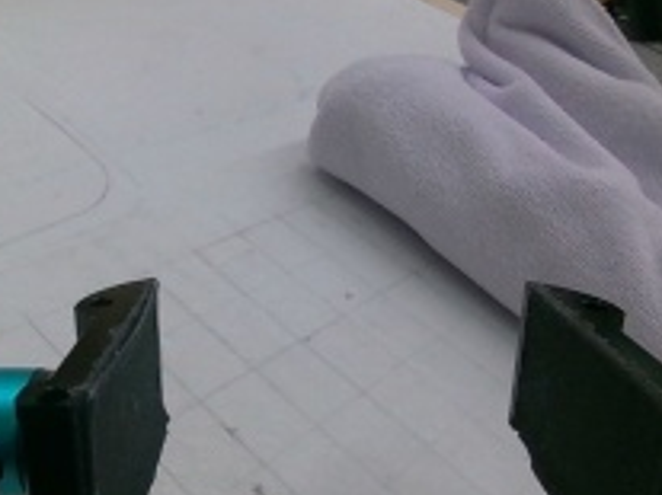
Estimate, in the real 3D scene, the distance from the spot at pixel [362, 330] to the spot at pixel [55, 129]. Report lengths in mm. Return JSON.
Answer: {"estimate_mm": 141}
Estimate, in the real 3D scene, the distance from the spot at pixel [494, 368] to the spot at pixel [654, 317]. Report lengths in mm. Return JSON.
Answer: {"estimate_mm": 49}
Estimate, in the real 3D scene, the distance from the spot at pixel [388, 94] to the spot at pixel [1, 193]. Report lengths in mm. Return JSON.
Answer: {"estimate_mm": 136}
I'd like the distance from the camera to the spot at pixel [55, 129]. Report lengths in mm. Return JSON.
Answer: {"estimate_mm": 258}
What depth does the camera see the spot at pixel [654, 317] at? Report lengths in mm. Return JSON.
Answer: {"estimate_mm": 213}
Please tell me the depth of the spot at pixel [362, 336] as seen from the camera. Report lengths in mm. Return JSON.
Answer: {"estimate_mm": 210}
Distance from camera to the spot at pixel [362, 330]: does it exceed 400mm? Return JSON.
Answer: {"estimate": false}
